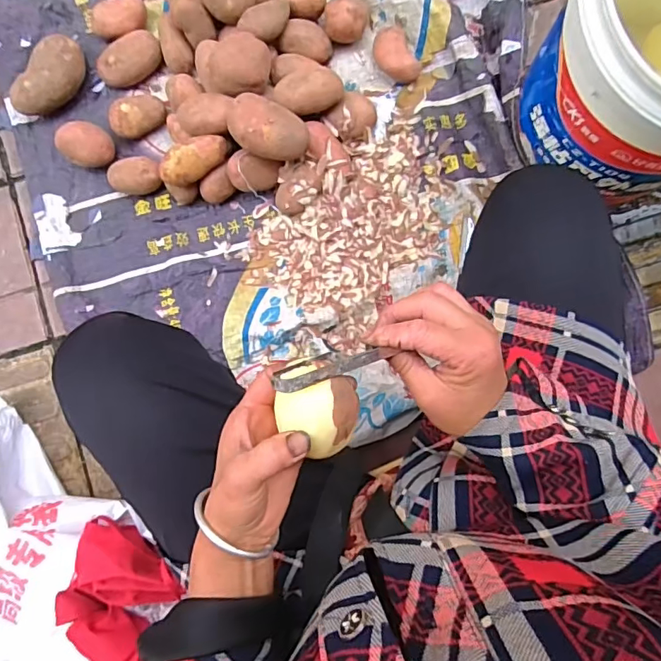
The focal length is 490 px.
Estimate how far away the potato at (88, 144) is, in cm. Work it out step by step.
Opposite edges: (54, 144), (114, 145)
Physical span ≈ 10.4 cm
Span in the image = sqrt((114 - 54)^2 + (145 - 144)^2) = 60 px
Depth = focal length * physical span / span in the image = 490 * 10.4 / 60 = 84.9 cm
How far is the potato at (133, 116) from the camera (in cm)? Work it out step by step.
Opposite edges: (107, 114), (167, 114)
Physical span ≈ 10.2 cm
Span in the image = 167 - 107 = 60 px
Depth = focal length * physical span / span in the image = 490 * 10.2 / 60 = 83.3 cm
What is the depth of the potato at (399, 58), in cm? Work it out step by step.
Opposite edges: (381, 29), (409, 83)
Physical span ≈ 10.2 cm
Span in the image = sqrt((409 - 381)^2 + (83 - 29)^2) = 61 px
Depth = focal length * physical span / span in the image = 490 * 10.2 / 61 = 81.9 cm
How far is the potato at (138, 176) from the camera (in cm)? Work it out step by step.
Opposite edges: (106, 176), (159, 176)
Physical span ≈ 9.2 cm
Span in the image = 159 - 106 = 53 px
Depth = focal length * physical span / span in the image = 490 * 9.2 / 53 = 85.1 cm
